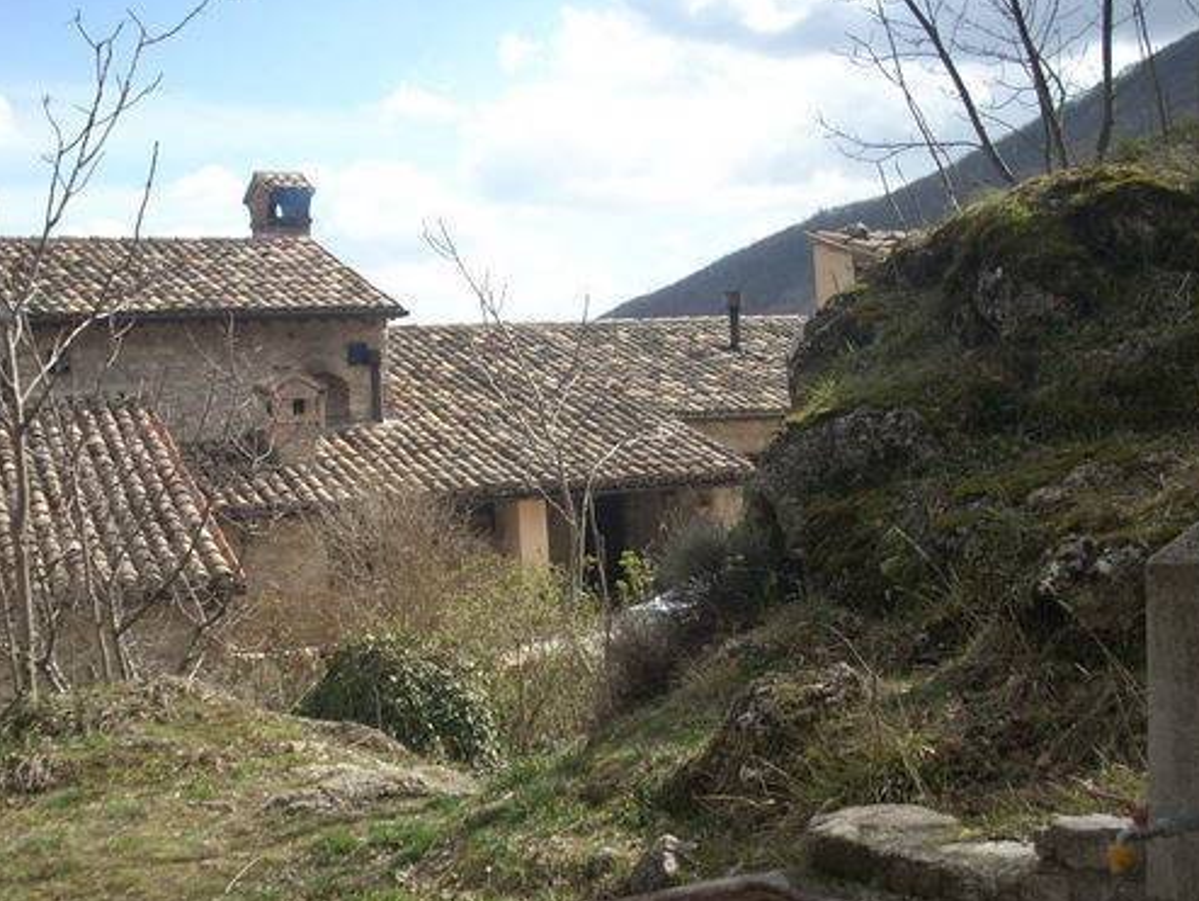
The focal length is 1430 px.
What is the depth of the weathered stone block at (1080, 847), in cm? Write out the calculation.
Edges: (1034, 841), (1134, 843)
Physical size ≈ 25.3 cm
Size in the image = √((1134 − 1034)² + (843 − 841)²) = 100 px
Distance = focal length × physical size / size in the image = 1430 × 25.3 / 100 = 361.8 cm
